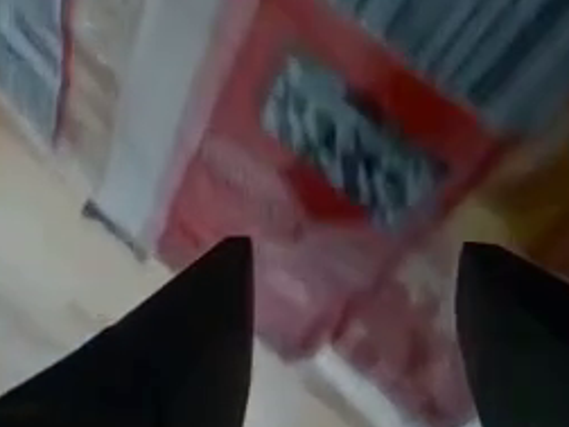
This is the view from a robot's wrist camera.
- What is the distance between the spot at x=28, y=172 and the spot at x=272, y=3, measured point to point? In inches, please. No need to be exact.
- 5 in
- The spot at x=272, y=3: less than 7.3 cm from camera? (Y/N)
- N
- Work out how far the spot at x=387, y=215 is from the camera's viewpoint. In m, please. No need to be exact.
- 0.13 m
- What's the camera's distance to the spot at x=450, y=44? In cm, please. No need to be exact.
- 10 cm
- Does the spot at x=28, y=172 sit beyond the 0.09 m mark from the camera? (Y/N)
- Y
